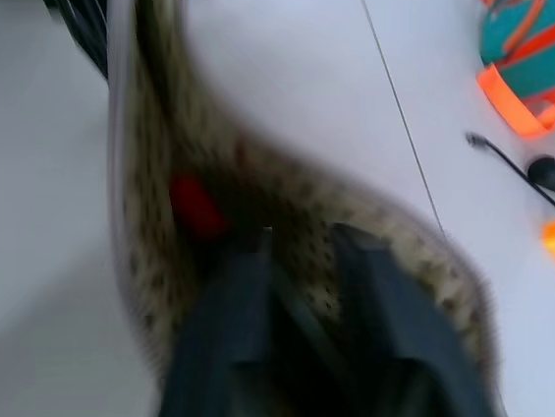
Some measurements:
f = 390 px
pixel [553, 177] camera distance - 16 inches.
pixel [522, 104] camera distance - 17 inches.
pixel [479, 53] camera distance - 19 inches.
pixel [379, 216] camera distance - 4 inches.
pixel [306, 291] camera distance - 5 inches.
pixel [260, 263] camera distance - 3 inches.
